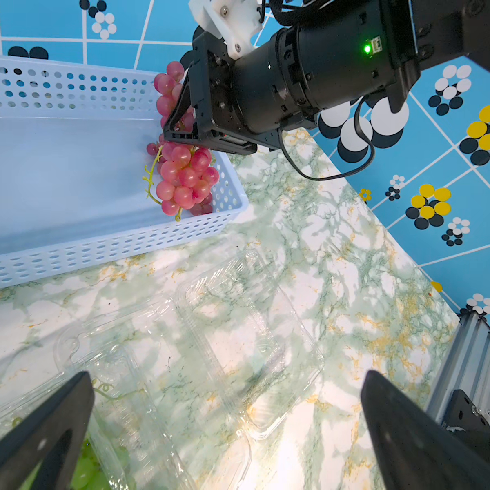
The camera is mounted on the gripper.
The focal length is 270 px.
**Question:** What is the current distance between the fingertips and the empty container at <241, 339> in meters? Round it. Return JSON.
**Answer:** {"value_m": 0.29}

